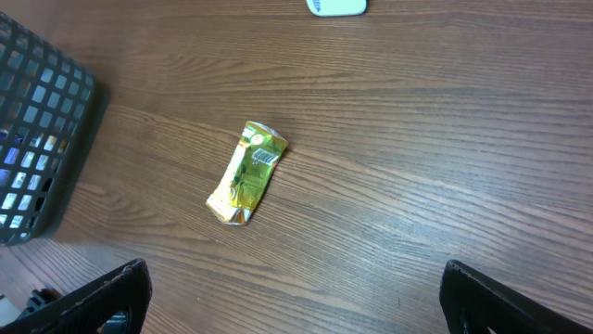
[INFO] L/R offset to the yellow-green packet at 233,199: left 7.8 centimeters
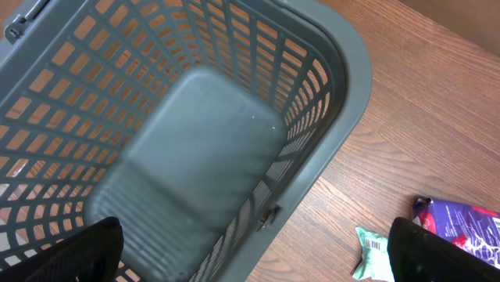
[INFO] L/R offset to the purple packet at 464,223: right 31.7 centimeters
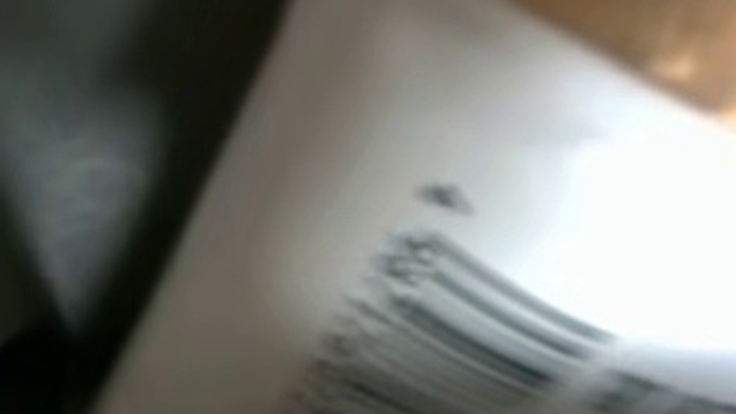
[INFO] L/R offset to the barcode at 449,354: right 1.2 centimeters
